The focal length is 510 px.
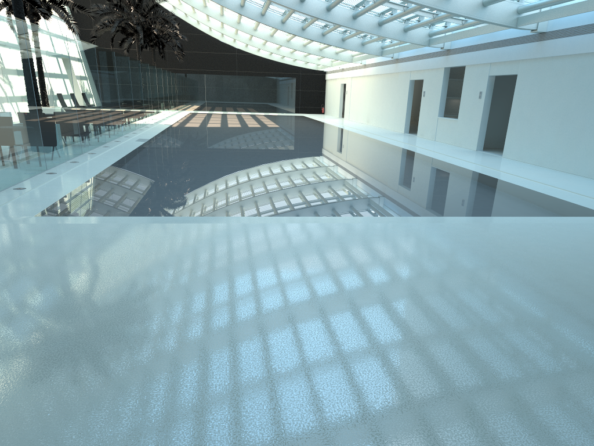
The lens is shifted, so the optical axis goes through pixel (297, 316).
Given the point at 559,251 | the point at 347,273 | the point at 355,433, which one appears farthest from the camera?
the point at 559,251

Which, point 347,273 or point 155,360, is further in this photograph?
point 347,273

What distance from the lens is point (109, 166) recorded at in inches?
443

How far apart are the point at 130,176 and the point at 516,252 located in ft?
24.9

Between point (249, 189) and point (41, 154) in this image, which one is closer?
point (249, 189)

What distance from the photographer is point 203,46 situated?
39.2 metres

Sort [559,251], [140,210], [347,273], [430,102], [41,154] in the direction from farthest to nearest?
1. [430,102]
2. [41,154]
3. [140,210]
4. [559,251]
5. [347,273]

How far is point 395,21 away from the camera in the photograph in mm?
17940

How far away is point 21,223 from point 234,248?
9.64 ft

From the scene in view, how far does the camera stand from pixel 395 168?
40.9 feet

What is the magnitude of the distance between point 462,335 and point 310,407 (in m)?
1.51

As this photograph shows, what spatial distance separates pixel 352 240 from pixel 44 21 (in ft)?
111

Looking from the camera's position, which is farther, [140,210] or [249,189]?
[249,189]

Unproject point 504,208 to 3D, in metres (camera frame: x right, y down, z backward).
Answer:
(3.40, -1.78, -8.30)

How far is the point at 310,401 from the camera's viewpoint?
2860mm

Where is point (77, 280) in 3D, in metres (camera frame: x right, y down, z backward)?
(-1.96, -0.32, -4.51)

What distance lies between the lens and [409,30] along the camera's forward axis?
17.7 meters

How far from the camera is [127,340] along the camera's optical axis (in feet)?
11.4

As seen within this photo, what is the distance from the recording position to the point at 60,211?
23.4ft

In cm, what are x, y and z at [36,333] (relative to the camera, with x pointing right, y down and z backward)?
(-183, 11, -354)

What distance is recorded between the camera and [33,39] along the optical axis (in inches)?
382

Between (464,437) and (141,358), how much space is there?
79.1 inches

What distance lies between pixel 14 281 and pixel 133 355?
190cm
